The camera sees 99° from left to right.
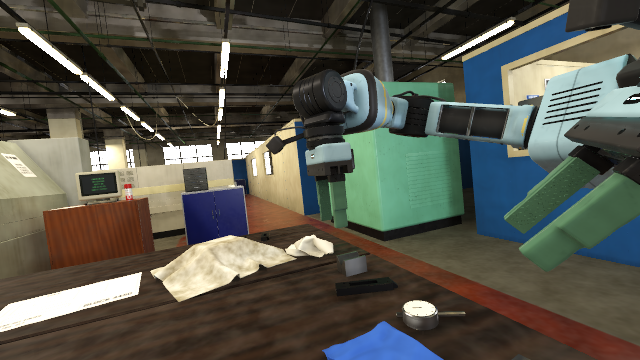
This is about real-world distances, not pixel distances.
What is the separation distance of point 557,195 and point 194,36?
259.44 inches

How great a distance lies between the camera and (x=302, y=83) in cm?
44.8

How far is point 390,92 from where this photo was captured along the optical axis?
12.396 ft

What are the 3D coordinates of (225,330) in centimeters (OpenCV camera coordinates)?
(-16.9, 26.9, 48.7)

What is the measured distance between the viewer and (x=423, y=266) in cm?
277.7

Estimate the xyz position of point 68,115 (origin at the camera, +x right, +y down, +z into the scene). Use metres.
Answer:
(-7.839, -2.010, 8.491)

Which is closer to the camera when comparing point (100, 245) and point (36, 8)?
point (100, 245)

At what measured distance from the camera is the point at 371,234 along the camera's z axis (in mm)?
4089

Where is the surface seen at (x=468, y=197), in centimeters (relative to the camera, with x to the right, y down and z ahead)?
(370.7, 43.7, 680.1)

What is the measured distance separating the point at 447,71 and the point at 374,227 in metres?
7.850

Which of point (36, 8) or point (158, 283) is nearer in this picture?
point (158, 283)

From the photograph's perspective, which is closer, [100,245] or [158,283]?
[158,283]

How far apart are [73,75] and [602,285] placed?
38.643 ft

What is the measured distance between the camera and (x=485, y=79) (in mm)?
3331

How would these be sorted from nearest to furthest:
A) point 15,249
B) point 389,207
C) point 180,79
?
point 15,249, point 389,207, point 180,79

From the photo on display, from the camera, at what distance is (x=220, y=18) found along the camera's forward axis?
5279 mm

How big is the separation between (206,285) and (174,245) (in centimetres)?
492.5

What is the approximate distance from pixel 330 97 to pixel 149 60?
9169 mm

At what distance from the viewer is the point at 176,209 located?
5713mm

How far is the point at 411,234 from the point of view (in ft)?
12.978

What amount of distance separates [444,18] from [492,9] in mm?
1699

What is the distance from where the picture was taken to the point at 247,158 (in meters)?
16.257

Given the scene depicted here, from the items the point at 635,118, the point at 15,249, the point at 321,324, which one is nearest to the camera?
the point at 635,118
